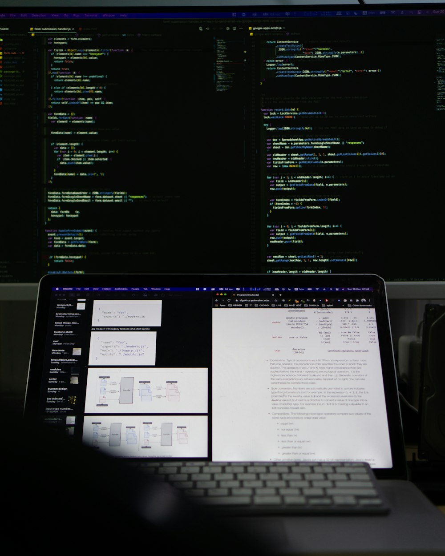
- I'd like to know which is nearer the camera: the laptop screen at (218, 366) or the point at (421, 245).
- The laptop screen at (218, 366).
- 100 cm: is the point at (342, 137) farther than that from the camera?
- No.
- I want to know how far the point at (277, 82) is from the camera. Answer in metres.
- 0.718 m.
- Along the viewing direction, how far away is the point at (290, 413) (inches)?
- 22.7 in.
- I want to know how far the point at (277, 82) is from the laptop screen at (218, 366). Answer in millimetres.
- 295 mm.
